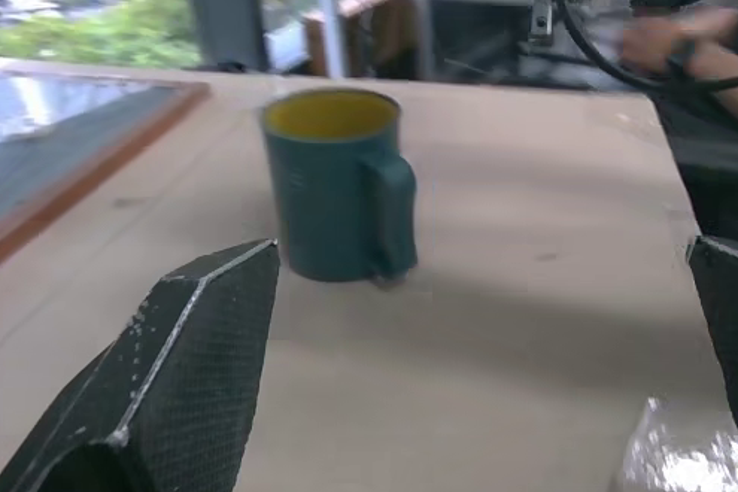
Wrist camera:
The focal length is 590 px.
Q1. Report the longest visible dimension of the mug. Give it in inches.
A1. 4.5 inches.

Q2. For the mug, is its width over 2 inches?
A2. Yes.

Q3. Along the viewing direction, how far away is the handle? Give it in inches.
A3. 11.9 inches.

